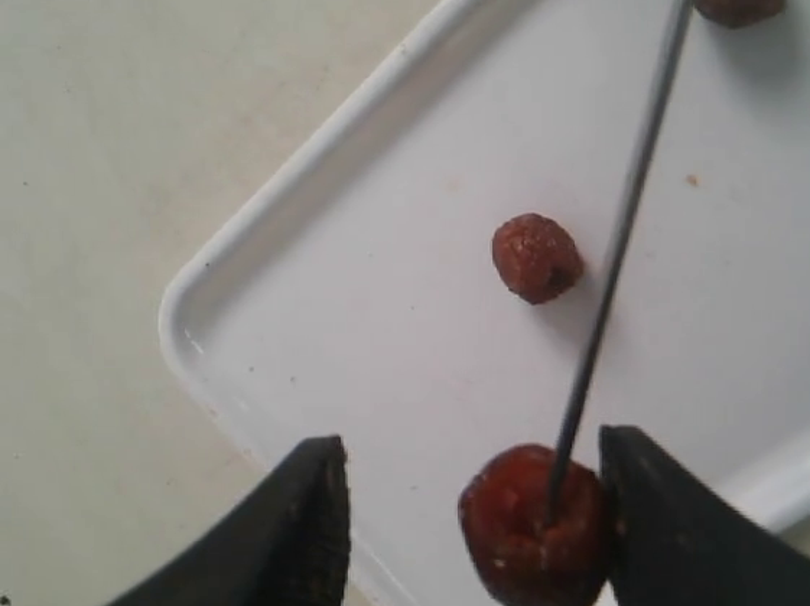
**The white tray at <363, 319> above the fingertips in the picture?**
Yes.

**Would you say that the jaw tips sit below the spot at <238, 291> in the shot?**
Yes.

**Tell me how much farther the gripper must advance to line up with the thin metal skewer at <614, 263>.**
11cm forward.

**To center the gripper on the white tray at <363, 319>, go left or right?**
Should be left.

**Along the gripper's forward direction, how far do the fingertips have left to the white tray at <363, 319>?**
Roughly 13cm.

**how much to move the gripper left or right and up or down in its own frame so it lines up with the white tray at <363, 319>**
You'd move 4cm left and 2cm down.

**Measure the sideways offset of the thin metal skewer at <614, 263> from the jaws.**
Probably 5cm right.

